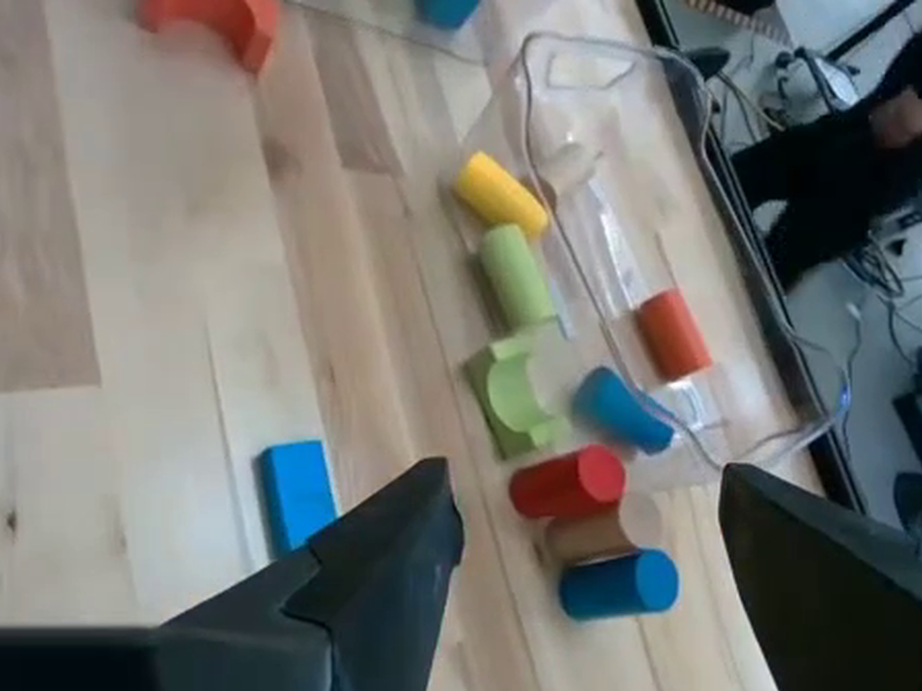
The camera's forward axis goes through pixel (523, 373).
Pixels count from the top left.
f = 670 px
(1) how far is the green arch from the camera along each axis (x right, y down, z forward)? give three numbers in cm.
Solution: (-1.1, 0.9, 37.2)
